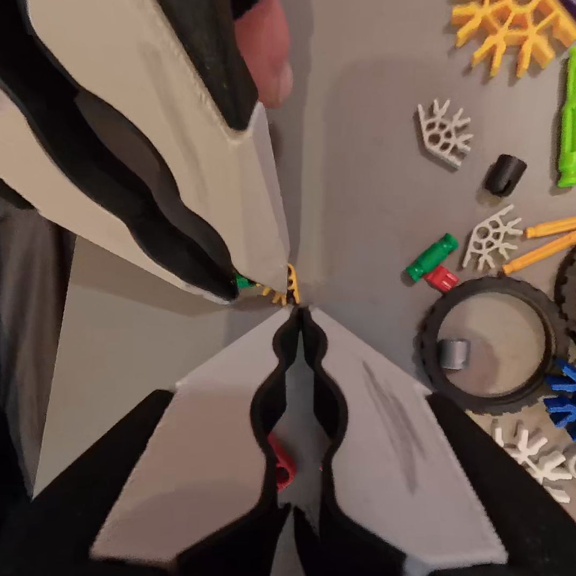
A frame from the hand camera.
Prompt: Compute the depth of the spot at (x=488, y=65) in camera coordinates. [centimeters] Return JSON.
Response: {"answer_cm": 14.3}

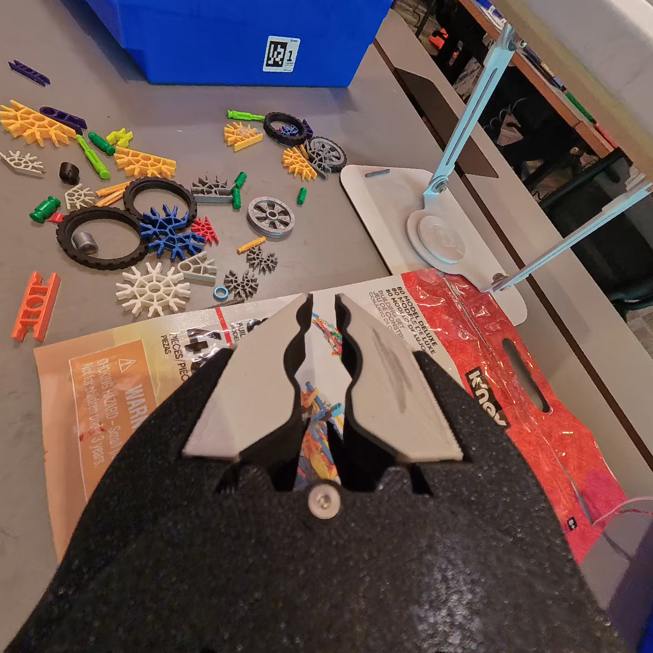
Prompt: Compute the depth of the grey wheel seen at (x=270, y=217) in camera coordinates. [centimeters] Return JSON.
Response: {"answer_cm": 22.1}

